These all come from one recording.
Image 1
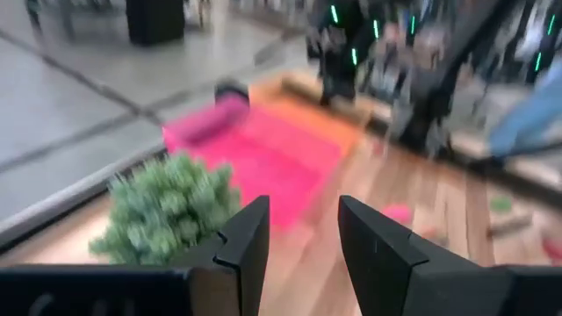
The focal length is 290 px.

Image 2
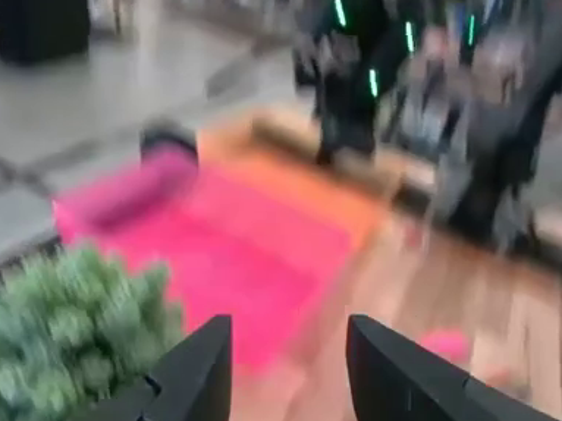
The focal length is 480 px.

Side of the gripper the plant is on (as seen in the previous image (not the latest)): left
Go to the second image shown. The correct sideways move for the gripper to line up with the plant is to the left.
